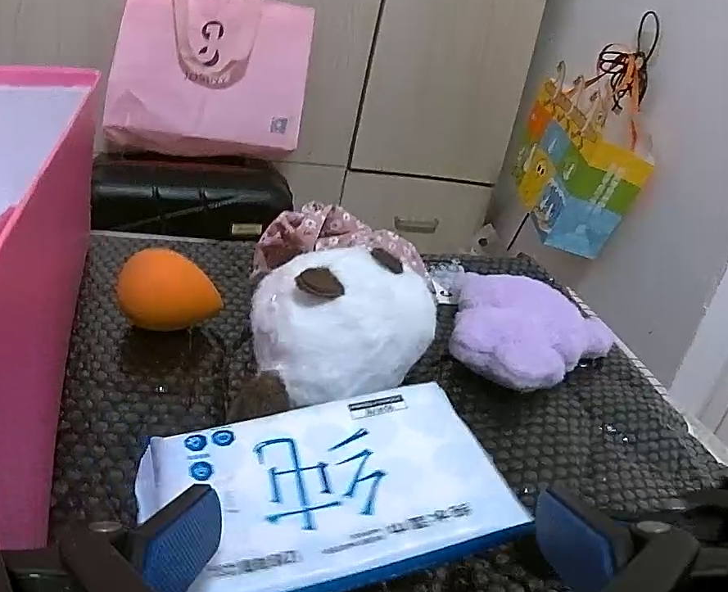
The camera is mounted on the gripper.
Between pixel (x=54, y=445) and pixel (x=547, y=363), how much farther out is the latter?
8.5 cm.
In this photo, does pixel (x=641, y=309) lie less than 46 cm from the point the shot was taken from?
No.
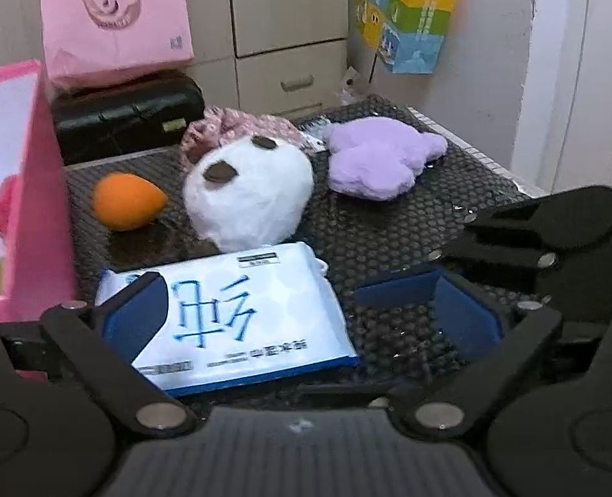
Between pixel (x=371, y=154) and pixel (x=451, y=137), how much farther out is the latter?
11.8 cm.
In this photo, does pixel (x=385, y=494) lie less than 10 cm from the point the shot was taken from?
Yes.
